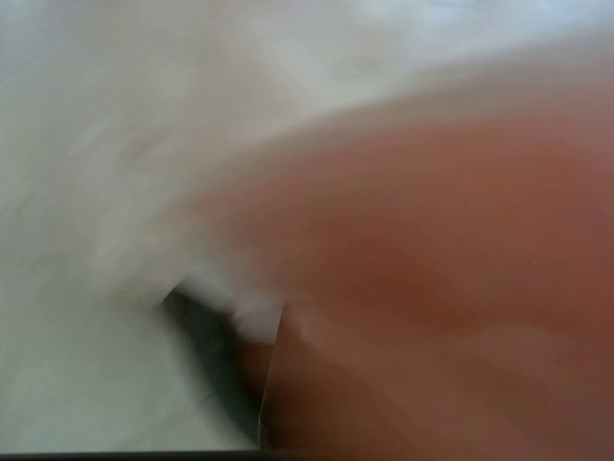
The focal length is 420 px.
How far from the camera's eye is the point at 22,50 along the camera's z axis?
37.2 cm

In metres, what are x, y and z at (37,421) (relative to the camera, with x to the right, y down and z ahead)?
(-0.242, 0.171, 0.364)

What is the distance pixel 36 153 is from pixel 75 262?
0.106m

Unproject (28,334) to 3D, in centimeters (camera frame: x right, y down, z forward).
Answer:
(-25.1, 9.4, 36.7)

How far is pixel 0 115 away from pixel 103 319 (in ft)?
0.674

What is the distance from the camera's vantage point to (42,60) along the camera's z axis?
380 mm

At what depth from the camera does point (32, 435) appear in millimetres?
362

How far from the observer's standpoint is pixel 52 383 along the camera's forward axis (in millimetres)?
372

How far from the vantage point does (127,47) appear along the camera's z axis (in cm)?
41.7

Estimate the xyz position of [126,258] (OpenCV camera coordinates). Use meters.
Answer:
(-0.180, 0.028, 0.411)

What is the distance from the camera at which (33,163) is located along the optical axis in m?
0.377

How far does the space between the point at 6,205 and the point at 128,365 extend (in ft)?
0.608

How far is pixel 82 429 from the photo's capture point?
382mm

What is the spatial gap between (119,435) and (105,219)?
211mm

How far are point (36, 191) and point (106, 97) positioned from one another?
11.3cm

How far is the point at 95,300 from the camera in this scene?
396mm

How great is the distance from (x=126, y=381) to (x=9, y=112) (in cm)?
27.2

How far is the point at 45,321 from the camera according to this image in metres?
0.374
